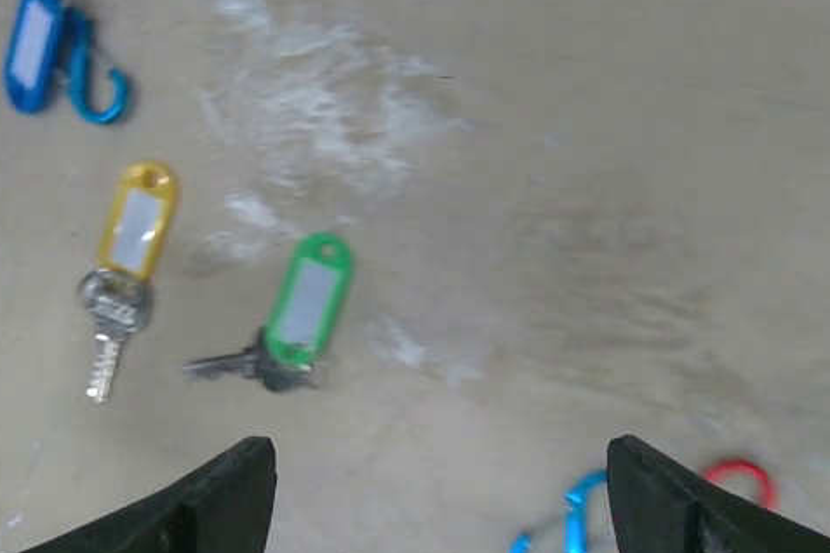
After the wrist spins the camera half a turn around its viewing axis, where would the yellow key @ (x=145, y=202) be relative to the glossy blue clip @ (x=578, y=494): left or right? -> Right
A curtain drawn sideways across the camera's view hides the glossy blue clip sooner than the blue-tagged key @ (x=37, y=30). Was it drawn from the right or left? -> Right
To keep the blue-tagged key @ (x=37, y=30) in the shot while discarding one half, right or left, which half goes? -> Right
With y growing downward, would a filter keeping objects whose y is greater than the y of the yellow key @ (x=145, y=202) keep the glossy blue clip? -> Yes
